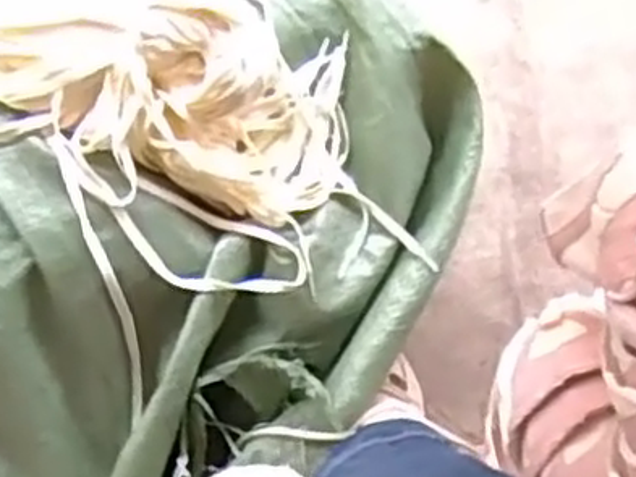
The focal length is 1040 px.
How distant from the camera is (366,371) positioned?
2.721 feet

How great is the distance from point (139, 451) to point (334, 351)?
178 mm

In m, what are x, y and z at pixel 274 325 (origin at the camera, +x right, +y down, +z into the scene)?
(-0.036, 0.072, 0.835)

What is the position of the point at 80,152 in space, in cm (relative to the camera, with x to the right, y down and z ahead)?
(-17.5, -6.1, 77.1)

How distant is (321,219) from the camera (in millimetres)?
846

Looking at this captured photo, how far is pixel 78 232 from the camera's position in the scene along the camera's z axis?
30.60 inches

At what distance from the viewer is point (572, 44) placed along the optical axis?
4.011 ft

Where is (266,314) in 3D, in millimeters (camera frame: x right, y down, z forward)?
(-42, 62, 833)

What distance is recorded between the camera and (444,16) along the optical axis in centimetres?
127.0

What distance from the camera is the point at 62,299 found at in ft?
2.578

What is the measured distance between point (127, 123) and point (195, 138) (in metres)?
0.051

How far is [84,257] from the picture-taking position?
782mm

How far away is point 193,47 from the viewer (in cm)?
76.6

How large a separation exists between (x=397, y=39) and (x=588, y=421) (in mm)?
346

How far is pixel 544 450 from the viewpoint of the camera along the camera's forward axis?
70.2cm
